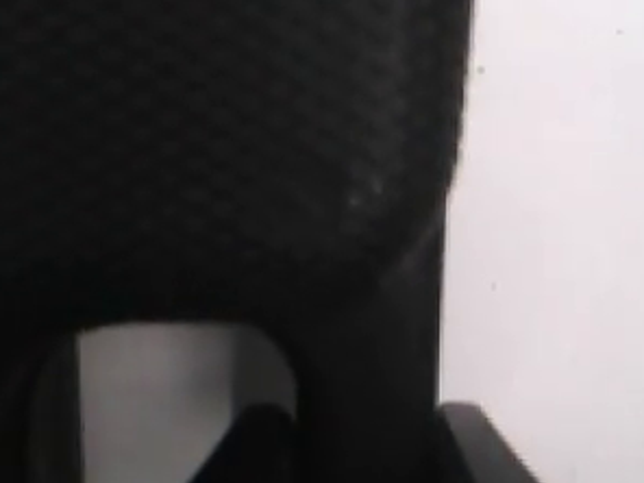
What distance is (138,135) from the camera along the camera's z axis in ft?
0.258

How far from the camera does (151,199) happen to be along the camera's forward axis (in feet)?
0.262

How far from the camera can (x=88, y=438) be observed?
13.8 cm

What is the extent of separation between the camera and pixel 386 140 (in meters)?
0.081

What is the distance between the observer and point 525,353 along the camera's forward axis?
13.9 cm

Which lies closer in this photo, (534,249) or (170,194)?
(170,194)

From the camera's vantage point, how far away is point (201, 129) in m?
0.079

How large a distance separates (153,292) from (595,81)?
7.0 centimetres

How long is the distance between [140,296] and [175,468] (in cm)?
6.3

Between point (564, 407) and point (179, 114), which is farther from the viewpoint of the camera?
point (564, 407)

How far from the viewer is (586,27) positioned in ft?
0.421

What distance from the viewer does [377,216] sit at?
8.2cm

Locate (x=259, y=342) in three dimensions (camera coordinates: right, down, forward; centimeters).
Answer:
(-0.8, 1.3, 13.8)

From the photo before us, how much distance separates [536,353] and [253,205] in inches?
2.75

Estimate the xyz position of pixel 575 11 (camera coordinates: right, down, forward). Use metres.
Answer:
(0.030, -0.027, 0.128)

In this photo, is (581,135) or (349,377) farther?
(581,135)

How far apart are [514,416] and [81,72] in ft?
0.277
